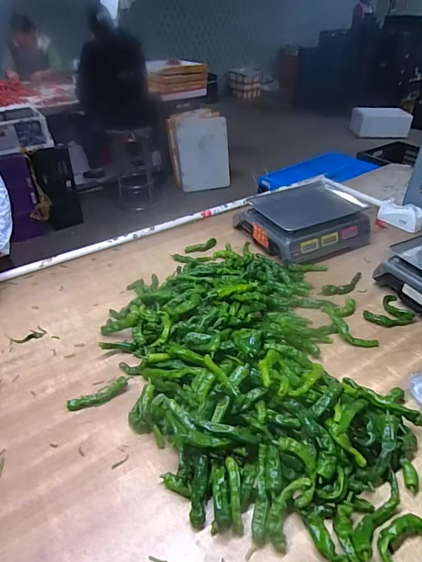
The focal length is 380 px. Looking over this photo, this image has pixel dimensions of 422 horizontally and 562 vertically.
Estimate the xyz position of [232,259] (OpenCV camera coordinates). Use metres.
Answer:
(0.066, -0.066, 1.156)

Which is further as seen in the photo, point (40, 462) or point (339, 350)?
point (339, 350)

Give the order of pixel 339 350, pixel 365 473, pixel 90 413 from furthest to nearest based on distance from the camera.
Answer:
pixel 339 350, pixel 90 413, pixel 365 473

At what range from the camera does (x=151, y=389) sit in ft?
2.473

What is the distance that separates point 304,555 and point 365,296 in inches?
26.30

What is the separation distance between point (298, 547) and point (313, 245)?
79.4cm

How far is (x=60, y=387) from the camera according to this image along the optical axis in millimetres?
824

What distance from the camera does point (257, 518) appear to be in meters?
0.589

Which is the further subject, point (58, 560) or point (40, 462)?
point (40, 462)

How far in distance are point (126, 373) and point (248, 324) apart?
297 mm

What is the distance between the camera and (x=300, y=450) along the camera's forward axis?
2.034ft

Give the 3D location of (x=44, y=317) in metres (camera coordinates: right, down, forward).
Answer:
(-0.434, 0.096, 1.000)

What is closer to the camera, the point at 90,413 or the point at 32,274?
the point at 90,413

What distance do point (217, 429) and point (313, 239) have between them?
69.5 cm

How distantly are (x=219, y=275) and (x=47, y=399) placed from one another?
21.06 inches

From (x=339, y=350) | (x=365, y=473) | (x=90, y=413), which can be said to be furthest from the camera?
(x=339, y=350)

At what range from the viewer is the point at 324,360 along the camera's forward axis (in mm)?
866

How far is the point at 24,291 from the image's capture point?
43.29 inches

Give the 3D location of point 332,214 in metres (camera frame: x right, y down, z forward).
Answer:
(0.368, -0.203, 1.161)

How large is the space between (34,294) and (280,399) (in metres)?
0.766

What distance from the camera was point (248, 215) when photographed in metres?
1.243

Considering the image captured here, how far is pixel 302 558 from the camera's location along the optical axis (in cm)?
56.0

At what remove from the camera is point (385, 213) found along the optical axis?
4.576ft
